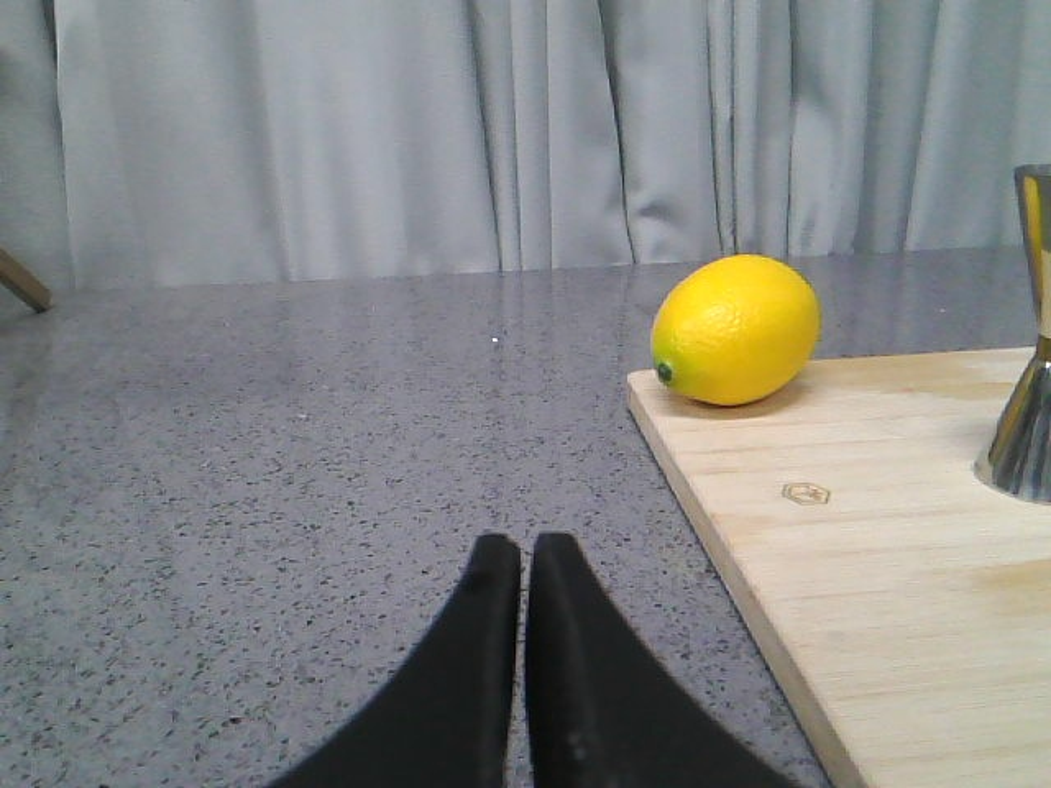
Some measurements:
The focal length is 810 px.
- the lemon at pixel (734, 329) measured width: 3.0in
